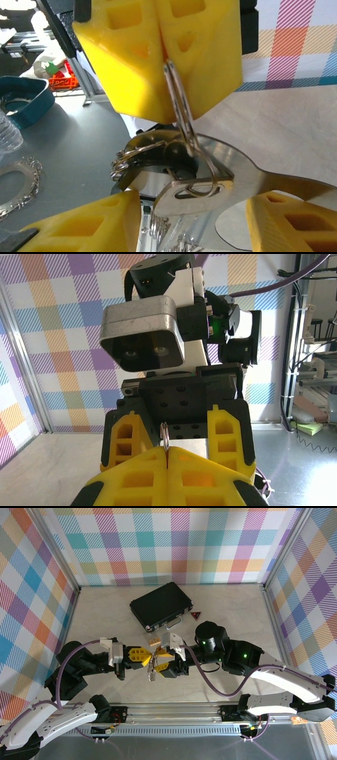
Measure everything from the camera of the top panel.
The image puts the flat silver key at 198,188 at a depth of 8 cm.
